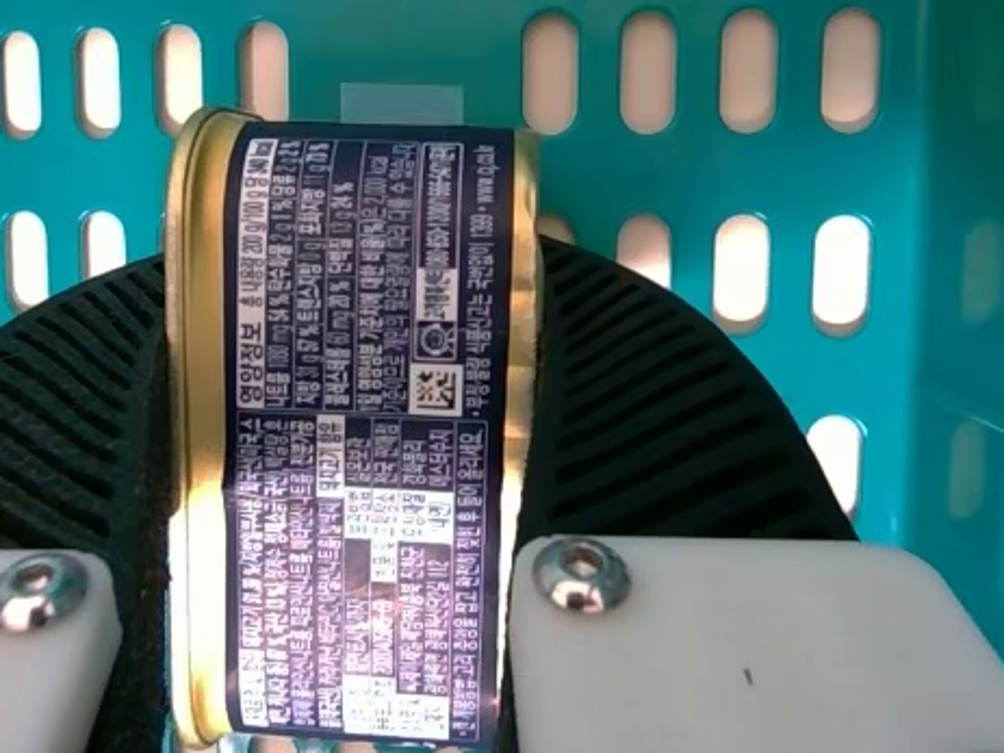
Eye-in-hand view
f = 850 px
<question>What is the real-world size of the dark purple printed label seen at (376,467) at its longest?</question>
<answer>8.5 centimetres</answer>
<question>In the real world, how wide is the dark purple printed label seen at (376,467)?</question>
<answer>3.6 centimetres</answer>
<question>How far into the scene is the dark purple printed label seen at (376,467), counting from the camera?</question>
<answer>11.2 centimetres</answer>
